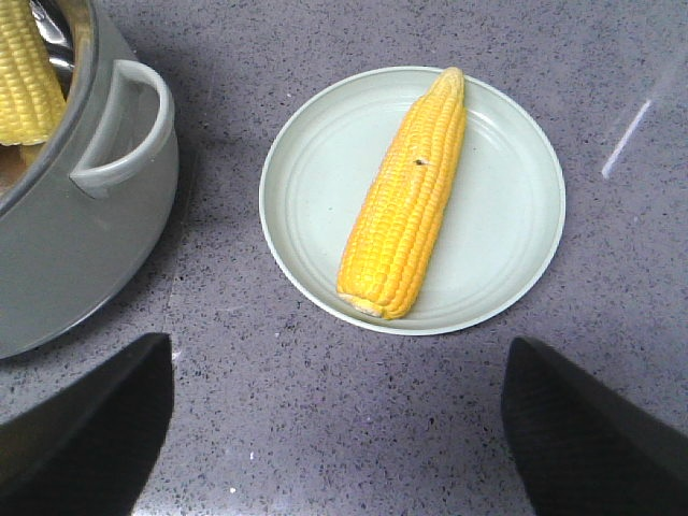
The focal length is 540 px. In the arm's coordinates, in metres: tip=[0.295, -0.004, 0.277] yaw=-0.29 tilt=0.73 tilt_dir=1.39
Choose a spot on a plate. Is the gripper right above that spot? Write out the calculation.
Plate: pixel (498, 241)
Spot straight below the gripper: (368, 417)
Offset right in the picture ≈ 0.084 m
Offset up in the picture ≈ 0.110 m
Picture right, in the arm's axes = (cos(yaw), sin(yaw)) = (cos(-0.29), sin(-0.29)) = (0.958, -0.286)
Picture up, in the arm's axes = (-sin(yaw), cos(yaw)) = (0.286, 0.958)
Move = offset right × picture right + offset up × picture up = 0.084 × (0.958, -0.286) + 0.110 × (0.286, 0.958) = (0.112, 0.081) m
Goal = tip + move = (0.295, -0.004) + (0.112, 0.081) = (0.407, 0.077) m
Length of the move = √(0.112² + 0.081²) = 0.138 m
Lined up (within 0.02 m)? 0.138 ≥ 0.02, so no
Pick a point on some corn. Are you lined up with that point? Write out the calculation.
Corn: pixel (392, 237)
Spot straight below the gripper: (368, 417)
Offset right in the picture ≈ 0.016 m
Offset up in the picture ≈ 0.098 m
Picture right, in the arm's axes = (cos(yaw), sin(yaw)) = (cos(-0.29), sin(-0.29)) = (0.958, -0.286)
Picture up, in the arm's axes = (-sin(yaw), cos(yaw)) = (0.286, 0.958)
Move = offset right × picture right + offset up × picture up = 0.016 × (0.958, -0.286) + 0.098 × (0.286, 0.958) = (0.043, 0.089) m
Goal = tip + move = (0.295, -0.004) + (0.043, 0.089) = (0.338, 0.085) m
Length of the move = √(0.043² + 0.089²) = 0.099 m
Lined up (within 0.02 m)? 0.099 ≥ 0.02, so no
